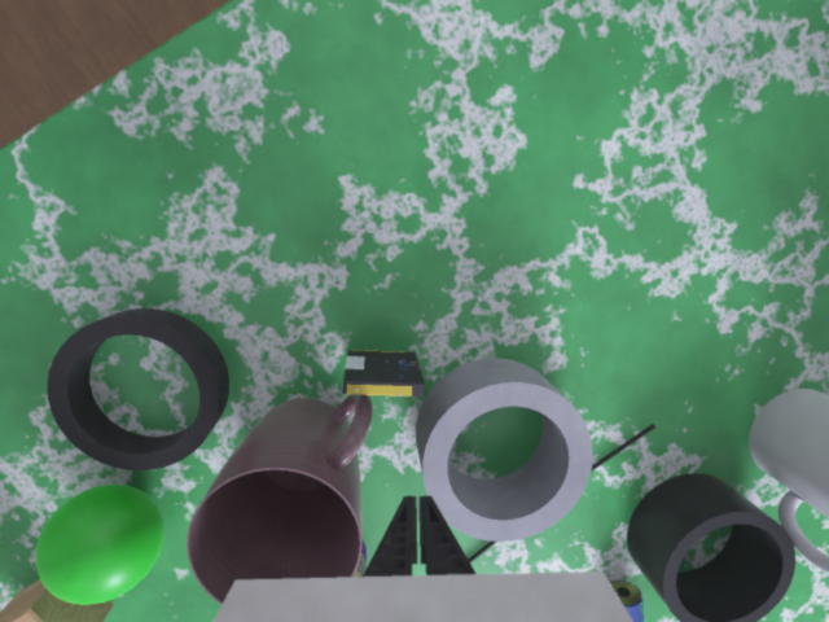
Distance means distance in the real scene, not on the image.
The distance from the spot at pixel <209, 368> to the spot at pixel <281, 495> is 10.2 cm.
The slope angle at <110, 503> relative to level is 78 deg.
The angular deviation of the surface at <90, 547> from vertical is 55 deg.
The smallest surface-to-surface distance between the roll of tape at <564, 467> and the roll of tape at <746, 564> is 7.9 cm.
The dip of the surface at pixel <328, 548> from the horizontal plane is 87 deg.
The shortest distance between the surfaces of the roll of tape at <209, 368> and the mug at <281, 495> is 2.1 cm.
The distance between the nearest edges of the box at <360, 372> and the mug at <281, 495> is 0.5 cm.
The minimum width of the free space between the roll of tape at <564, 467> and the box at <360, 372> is 2.1 cm.
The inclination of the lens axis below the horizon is 77 deg.
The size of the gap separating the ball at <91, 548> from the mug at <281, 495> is 5.5 cm.
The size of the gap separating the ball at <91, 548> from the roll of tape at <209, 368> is 1.2 cm.
